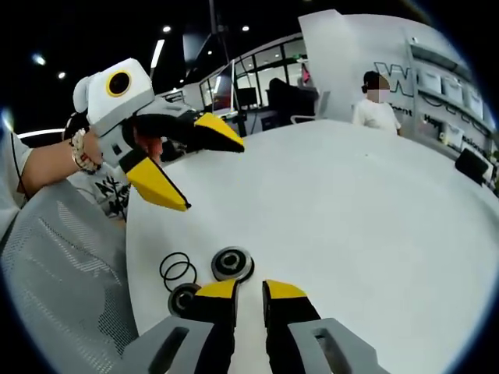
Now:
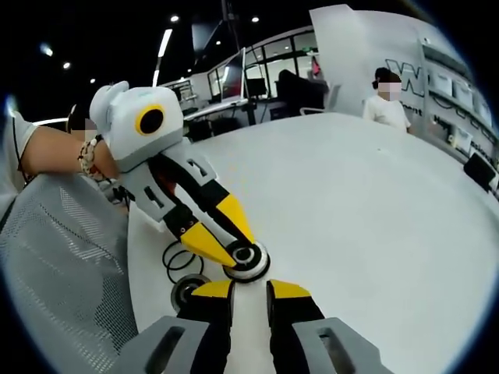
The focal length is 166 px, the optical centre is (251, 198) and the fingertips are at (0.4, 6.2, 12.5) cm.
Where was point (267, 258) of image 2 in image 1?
[252, 263]
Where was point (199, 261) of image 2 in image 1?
[193, 271]
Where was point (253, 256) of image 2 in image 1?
[239, 261]
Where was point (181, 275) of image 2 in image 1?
[176, 284]
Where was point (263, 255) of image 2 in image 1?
[247, 261]
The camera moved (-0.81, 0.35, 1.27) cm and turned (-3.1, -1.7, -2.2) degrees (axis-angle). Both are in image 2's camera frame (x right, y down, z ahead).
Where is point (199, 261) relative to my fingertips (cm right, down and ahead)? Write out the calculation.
Same point in image 1: (193, 271)
Lens distortion: too large to triangulate
Depth by eye ≈ 15.8 cm
Right of the camera ≈ -5.4 cm
Down from the camera ≈ 6.5 cm
Offset = (right, down, depth) − fingertips = (-5.4, 6.5, 15.8) − (0.4, 6.2, 12.5) = (-5.8, 0.3, 3.3) cm
Would the fingertips close on that exact spot? no
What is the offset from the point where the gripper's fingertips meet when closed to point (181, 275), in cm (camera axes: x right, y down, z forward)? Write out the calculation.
Same point in image 1: (176, 284)
Lens distortion: too large to triangulate
Depth by eye ≈ 14.5 cm
Right of the camera ≈ -7.2 cm
Down from the camera ≈ 7.8 cm
Offset = (right, down, depth) − fingertips = (-7.2, 7.8, 14.5) − (0.4, 6.2, 12.5) = (-7.6, 1.6, 2.0) cm
Would the fingertips close on that exact spot? no
